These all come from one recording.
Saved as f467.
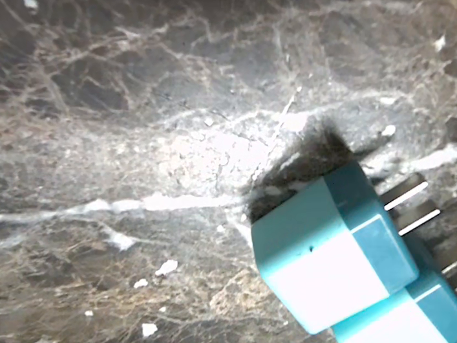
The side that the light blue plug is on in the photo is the right.
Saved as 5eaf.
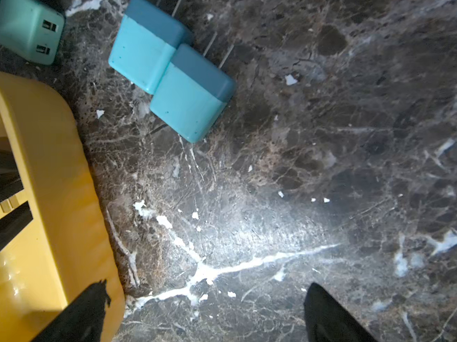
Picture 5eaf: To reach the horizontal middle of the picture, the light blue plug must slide right.
